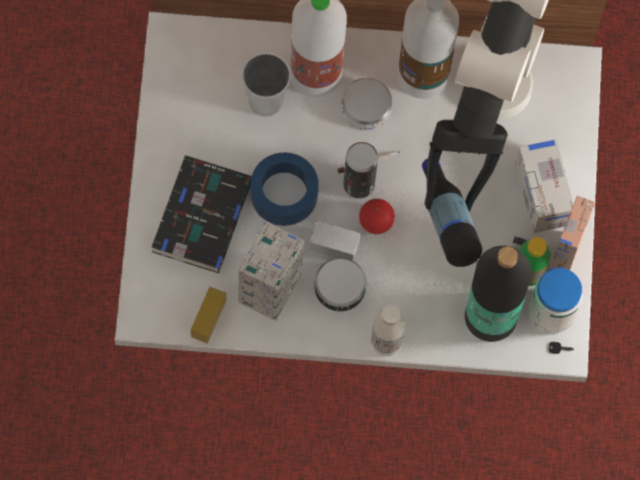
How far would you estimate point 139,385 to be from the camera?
5.254 m

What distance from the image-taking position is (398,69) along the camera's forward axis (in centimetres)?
463.7

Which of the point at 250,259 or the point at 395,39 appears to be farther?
the point at 395,39

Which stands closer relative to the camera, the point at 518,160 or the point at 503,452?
the point at 518,160

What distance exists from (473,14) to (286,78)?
1.545 feet

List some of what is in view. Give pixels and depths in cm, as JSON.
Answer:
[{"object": "block", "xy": [208, 315], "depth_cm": 447.1}, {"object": "bottle", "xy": [536, 257], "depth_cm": 444.1}]

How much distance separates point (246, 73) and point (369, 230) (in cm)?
33.2

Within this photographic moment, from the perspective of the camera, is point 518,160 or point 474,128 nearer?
point 474,128

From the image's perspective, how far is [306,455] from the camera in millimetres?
5217

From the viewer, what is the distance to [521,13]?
420.7 centimetres

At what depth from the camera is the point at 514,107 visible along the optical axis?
15.130ft

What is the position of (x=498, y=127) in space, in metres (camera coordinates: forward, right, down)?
(4.349, 0.283, -0.178)

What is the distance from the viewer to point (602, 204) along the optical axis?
5.398m

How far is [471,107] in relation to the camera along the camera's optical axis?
14.033 ft

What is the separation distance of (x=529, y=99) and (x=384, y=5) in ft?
1.222

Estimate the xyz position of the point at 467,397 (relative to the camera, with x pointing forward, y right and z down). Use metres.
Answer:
(5.262, 0.283, 0.302)

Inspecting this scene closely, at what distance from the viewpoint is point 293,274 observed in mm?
4451

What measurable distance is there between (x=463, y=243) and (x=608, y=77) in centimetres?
125.6
